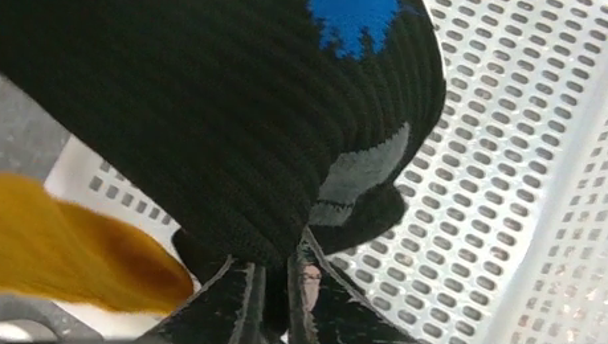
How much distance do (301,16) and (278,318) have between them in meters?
0.062

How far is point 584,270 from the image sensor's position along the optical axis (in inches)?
11.14

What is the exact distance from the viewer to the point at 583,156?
0.333 meters

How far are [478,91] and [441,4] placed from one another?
0.208 feet

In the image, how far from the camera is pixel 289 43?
116 millimetres

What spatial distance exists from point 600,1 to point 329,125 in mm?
322

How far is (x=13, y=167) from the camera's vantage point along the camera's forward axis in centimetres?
37.1

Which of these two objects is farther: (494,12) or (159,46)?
(494,12)

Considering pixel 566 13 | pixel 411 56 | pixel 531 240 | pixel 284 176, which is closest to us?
pixel 284 176

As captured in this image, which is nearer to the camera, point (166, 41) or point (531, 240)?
point (166, 41)

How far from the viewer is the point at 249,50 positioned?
115 mm

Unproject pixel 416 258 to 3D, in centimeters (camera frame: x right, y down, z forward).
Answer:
(6.5, 5.0, 33.5)

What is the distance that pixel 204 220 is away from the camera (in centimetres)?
10.9

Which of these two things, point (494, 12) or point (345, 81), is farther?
point (494, 12)

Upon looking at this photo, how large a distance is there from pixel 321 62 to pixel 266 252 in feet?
0.131

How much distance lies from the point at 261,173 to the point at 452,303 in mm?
250

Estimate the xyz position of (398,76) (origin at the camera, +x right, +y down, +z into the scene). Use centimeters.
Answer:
(2.1, -2.2, 12.9)

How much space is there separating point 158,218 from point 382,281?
133 mm

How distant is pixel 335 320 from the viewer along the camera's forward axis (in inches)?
3.34

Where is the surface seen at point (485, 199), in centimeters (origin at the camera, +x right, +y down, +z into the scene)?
(10.7, 1.6, 34.1)

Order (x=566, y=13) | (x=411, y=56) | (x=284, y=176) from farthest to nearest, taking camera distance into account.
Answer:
(x=566, y=13)
(x=411, y=56)
(x=284, y=176)

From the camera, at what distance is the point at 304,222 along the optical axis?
11.5cm

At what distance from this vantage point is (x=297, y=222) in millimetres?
113
